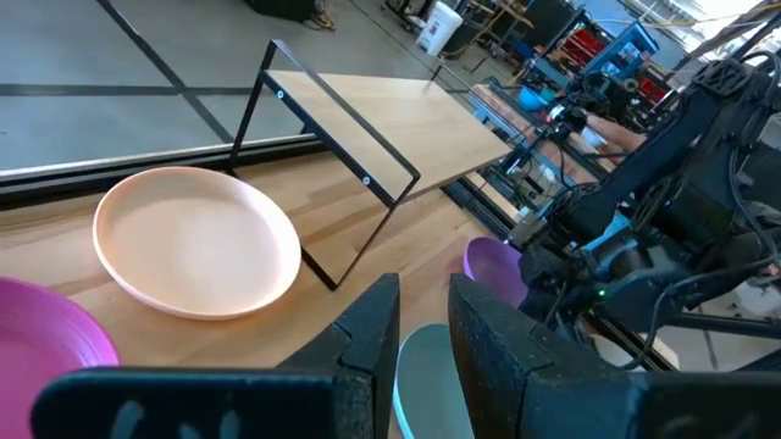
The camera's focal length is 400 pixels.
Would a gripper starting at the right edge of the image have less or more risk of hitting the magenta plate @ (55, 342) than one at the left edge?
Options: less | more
less
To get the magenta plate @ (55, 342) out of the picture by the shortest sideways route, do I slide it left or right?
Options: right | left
left
